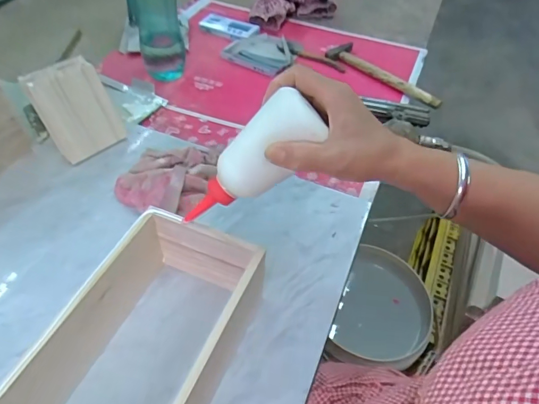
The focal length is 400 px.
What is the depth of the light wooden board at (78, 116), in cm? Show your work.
Edges: (50, 65), (96, 153)
Actual size ≈ 13.7 cm
Size in the image = √((96 − 50)² + (153 − 65)²) = 99 px
Depth = focal length × actual size / size in the image = 400 × 13.7 / 99 = 55.4 cm
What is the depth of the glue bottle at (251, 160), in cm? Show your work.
Edges: (305, 98), (186, 222)
Actual size ≈ 15.2 cm
Size in the image = √((305 − 186)² + (222 − 98)²) = 172 px
Depth = focal length × actual size / size in the image = 400 × 15.2 / 172 = 35.3 cm
